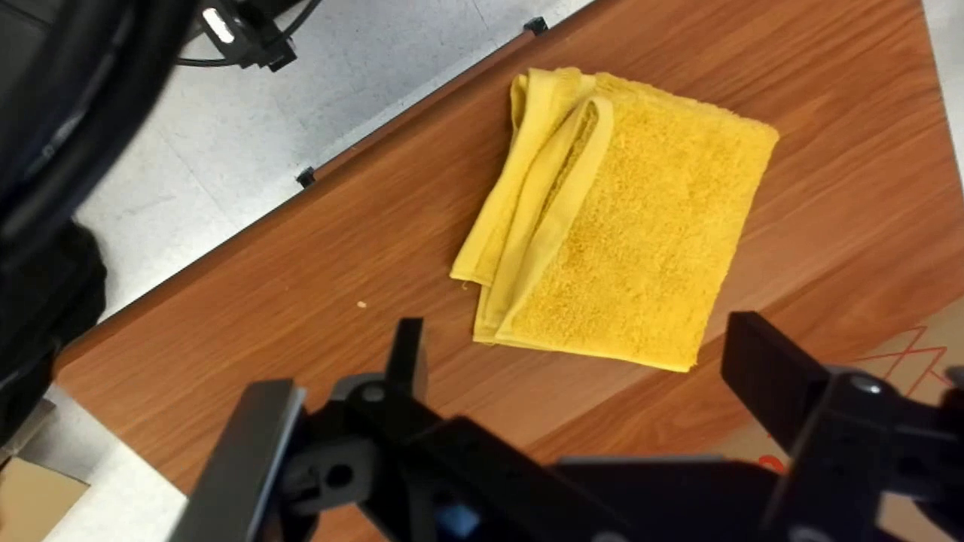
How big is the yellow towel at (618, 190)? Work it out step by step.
Actual size ≈ 18.4 cm
Endpoints: (565, 352), (653, 87)
Apparent size = √((653 - 565)² + (352 - 87)²) = 279 px
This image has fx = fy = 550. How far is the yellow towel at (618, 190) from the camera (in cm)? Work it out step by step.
Distance = focal length · actual size / apparent size = 550 · 18.4 / 279 = 36.3 cm
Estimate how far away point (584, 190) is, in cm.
34.7
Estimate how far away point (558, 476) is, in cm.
8.3
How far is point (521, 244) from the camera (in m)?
0.36
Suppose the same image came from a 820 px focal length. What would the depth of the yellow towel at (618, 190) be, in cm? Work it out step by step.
Distance = focal length · actual size / apparent size = 820 · 18.4 / 279 = 54.1 cm
